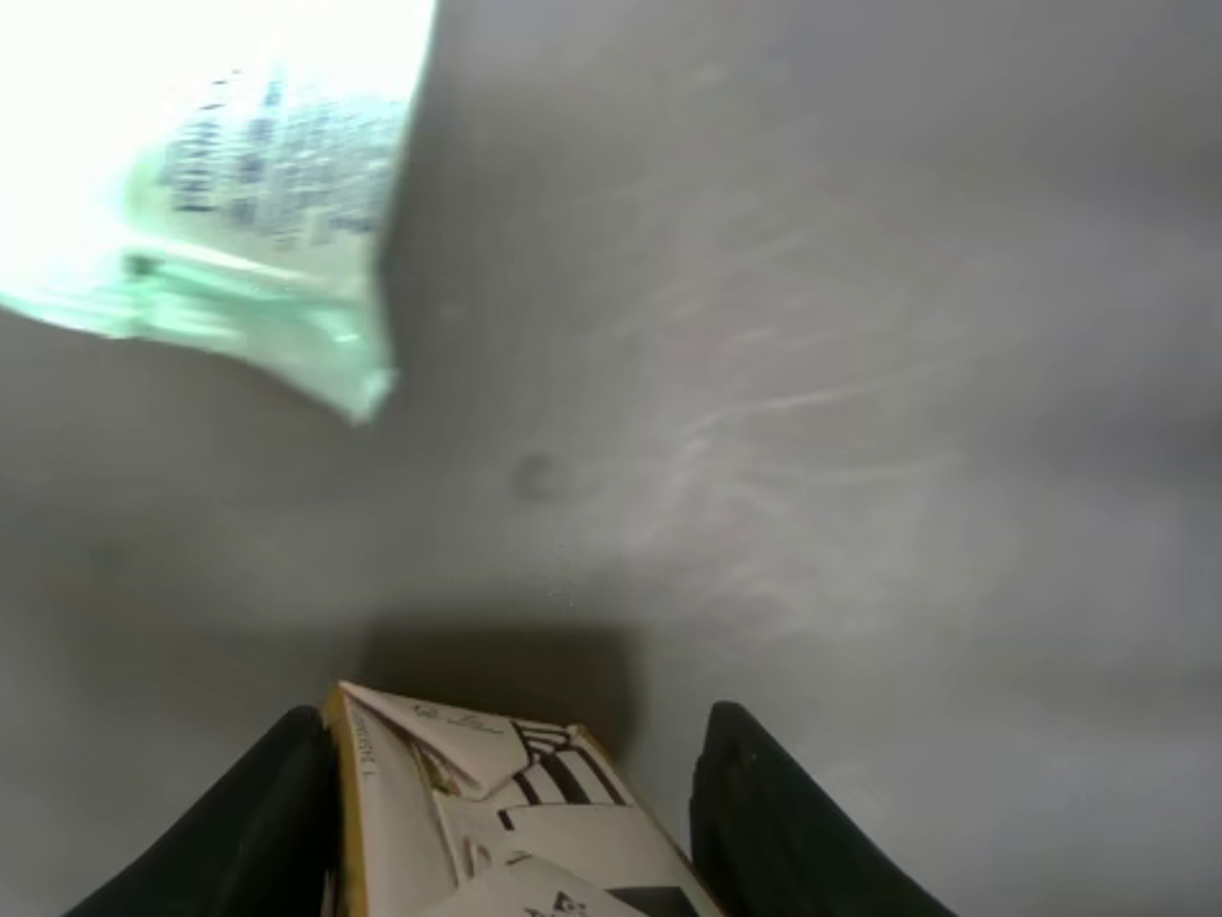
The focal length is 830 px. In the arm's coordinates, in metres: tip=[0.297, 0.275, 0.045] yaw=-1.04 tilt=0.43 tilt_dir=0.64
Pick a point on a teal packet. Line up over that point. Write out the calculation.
Teal packet: at (80, 161)
Going straight down, the gripper lands at: (487, 753)
Error right in the image ≈ -0.050 m
Error up in the image ≈ 0.070 m
Image right, in the arm's axes = (cos(yaw), sin(yaw)) = (cos(-1.04), sin(-1.04)) = (0.506, -0.862)
Image up, in the arm's axes = (-sin(yaw), cos(yaw)) = (0.862, 0.506)
Move = error right × image right + error up × image up = -0.050 × (0.506, -0.862) + 0.070 × (0.862, 0.506) = (0.035, 0.079) m
New position = tip + move = (0.297, 0.275) + (0.035, 0.079) = (0.332, 0.354) m
Length of the move = √(0.035² + 0.079²) = 0.086 m
Lined up before moving (within 0.02 m)? 0.086 ≥ 0.02, so no
